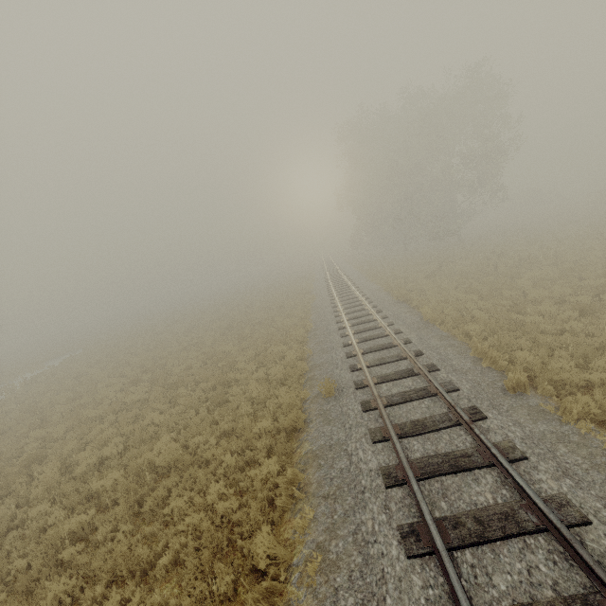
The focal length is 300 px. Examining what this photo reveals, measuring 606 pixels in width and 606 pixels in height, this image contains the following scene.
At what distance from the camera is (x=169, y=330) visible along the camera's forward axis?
3048 centimetres

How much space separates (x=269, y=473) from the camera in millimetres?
7277

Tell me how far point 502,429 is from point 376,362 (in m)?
4.56

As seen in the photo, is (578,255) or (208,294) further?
(208,294)

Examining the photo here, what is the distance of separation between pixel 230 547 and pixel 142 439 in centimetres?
597

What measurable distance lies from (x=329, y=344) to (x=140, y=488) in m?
8.59

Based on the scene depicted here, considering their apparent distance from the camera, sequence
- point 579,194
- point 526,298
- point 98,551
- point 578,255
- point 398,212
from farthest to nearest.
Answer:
1. point 579,194
2. point 398,212
3. point 578,255
4. point 526,298
5. point 98,551

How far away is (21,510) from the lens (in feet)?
26.5

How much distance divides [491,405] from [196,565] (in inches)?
269

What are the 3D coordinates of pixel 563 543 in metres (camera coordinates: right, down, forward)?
(3.32, 3.07, 3.86)

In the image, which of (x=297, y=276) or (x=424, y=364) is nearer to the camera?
(x=424, y=364)

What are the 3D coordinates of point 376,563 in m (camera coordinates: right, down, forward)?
(1.06, 3.76, 4.37)

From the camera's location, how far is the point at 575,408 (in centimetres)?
618

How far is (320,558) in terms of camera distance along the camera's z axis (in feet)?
15.1

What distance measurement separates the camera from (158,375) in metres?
16.1

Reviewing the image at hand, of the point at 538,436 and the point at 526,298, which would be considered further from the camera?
the point at 526,298

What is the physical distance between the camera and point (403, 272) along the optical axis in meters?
27.2

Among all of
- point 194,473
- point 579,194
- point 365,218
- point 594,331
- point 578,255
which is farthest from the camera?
point 579,194

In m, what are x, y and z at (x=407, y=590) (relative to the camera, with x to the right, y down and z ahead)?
(1.34, 3.69, 3.89)

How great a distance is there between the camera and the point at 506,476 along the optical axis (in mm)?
4969

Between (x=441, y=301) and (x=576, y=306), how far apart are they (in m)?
5.36
